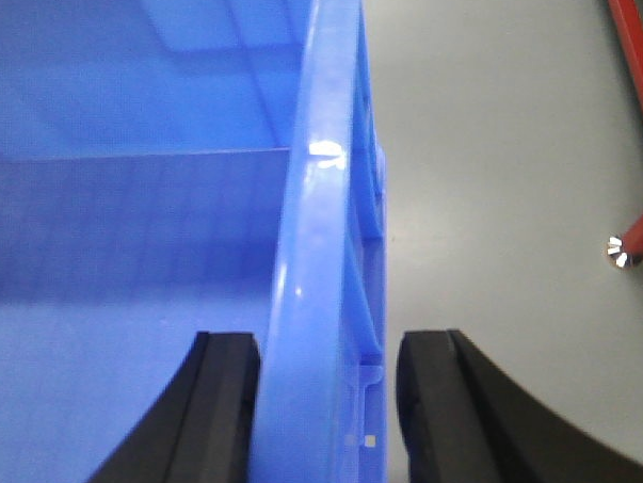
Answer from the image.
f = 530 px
Along the viewing direction, how far away is the spot at column 585, row 464? Tell me briefly.
=> Its depth is about 7.1 centimeters.
Compare the depth of the spot at column 211, row 412 and the spot at column 536, row 329; which is closer to the camera? Tell me briefly.
=> The spot at column 211, row 412 is closer to the camera.
At what distance from the camera does the spot at column 73, row 262 appear? Tell me briefly.
=> About 33.3 centimeters.
Can you tell me which is farther away, the spot at column 367, row 250 or the spot at column 294, row 245? Tell me briefly.
=> That's the spot at column 367, row 250.
What's the camera's distance to the spot at column 220, row 389? Tell me briefly.
=> It's roughly 9.7 centimeters from the lens.
How much is the distance from the spot at column 367, row 250 to the spot at column 585, row 464? Tell me briefly.
=> 25.0 centimeters or so.
how far apart the spot at column 220, row 389 and the spot at column 536, row 329
Tell me briefly.
=> Straight line: 116.6 centimeters.
